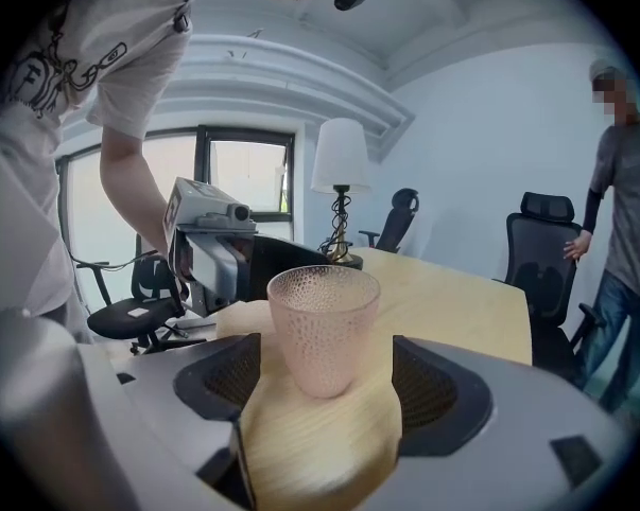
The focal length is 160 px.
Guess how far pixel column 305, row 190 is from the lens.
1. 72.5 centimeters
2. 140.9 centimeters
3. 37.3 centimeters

2

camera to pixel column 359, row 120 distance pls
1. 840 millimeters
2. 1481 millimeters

2

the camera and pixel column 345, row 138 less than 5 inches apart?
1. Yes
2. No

2

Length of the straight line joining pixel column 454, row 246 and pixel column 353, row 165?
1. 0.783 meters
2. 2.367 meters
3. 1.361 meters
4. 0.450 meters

3

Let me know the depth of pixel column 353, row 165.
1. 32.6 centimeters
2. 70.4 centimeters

1

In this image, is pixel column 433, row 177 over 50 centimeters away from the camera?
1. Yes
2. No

1

